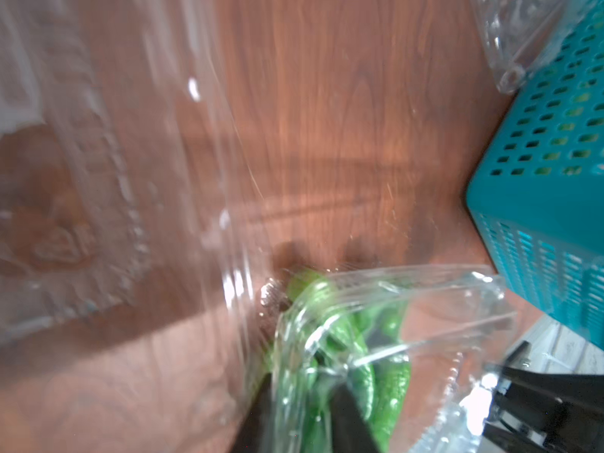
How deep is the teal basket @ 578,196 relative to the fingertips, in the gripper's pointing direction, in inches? Approx. 3.0in
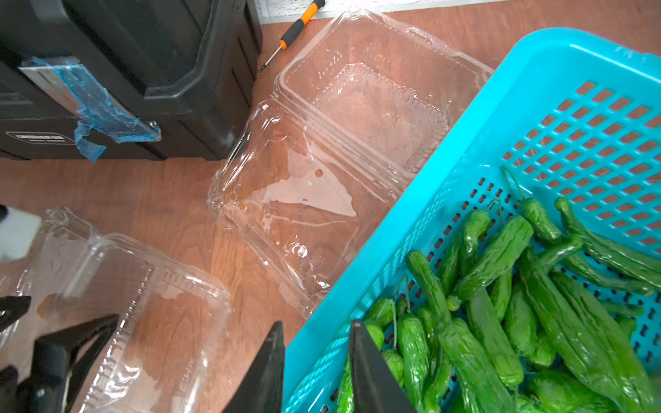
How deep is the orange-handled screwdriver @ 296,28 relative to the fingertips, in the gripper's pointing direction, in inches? Approx. 12.4in
